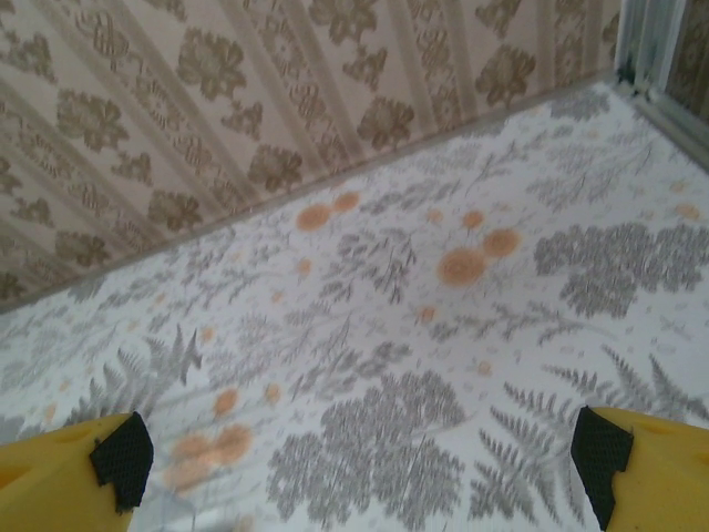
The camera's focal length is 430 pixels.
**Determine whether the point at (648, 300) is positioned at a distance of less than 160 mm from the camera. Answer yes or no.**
No.

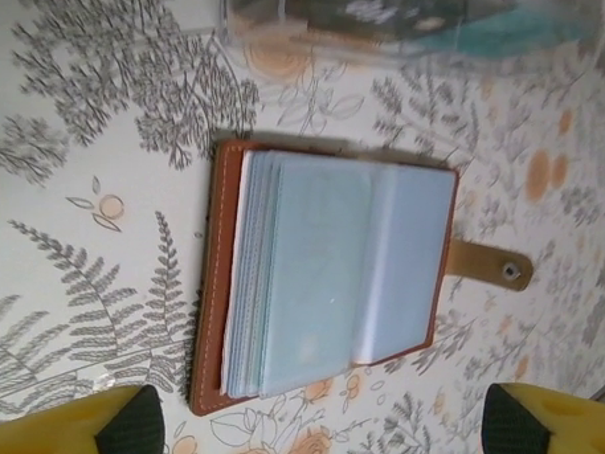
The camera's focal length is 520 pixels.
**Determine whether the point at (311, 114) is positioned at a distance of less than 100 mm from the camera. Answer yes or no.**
No.

